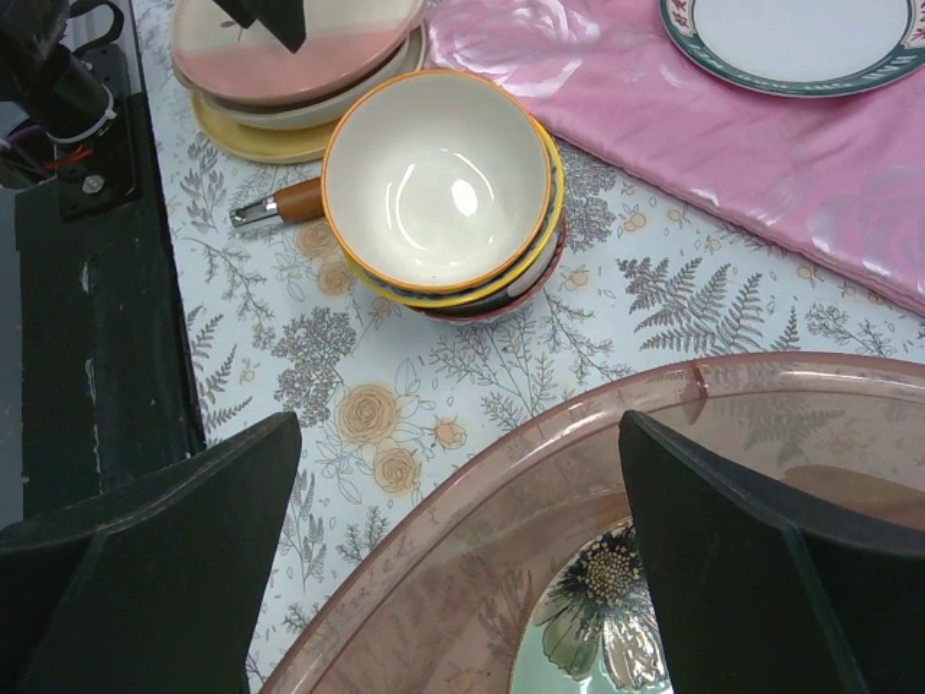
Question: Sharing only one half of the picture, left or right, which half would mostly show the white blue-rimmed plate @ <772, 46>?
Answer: Right

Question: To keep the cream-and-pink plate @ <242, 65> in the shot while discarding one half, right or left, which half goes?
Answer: Right

